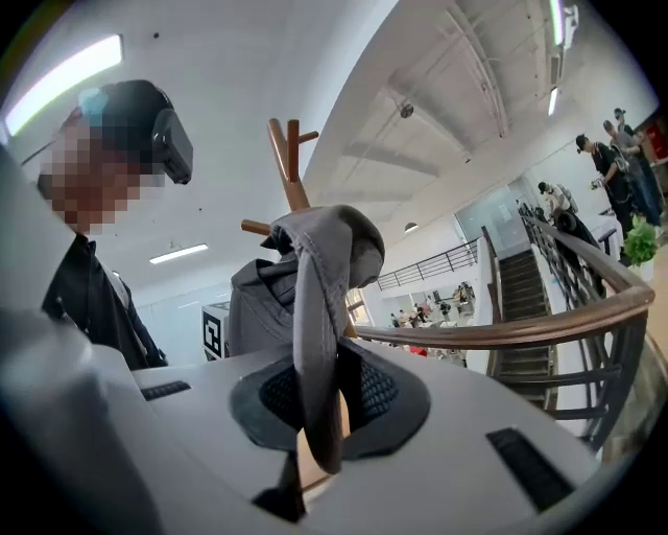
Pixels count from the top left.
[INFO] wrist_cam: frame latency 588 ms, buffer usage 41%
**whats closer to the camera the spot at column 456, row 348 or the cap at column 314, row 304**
The cap at column 314, row 304

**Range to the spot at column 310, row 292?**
8.6 centimeters

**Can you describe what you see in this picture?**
A grey fabric item hangs on a wooden stand in a bright white indoor space, with a person in dark clothes on the left and a staircase, railings and more people in the background on the right.

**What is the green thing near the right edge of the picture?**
A leafy plant

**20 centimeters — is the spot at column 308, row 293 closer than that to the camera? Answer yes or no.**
Yes

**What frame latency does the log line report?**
588 ms

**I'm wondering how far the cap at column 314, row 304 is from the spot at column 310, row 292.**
0.7 centimeters

